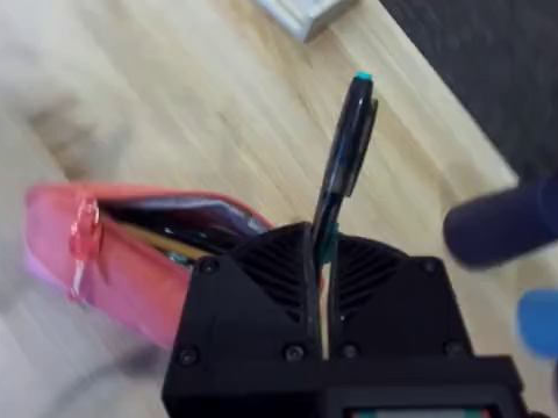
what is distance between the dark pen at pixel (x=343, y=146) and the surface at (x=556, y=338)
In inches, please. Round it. 14
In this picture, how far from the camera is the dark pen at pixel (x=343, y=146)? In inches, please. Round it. 7
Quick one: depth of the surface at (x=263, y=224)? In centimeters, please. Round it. 31
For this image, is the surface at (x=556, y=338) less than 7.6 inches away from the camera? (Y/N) N.
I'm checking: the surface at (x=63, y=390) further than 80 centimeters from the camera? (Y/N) N.
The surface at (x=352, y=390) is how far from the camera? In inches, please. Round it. 4
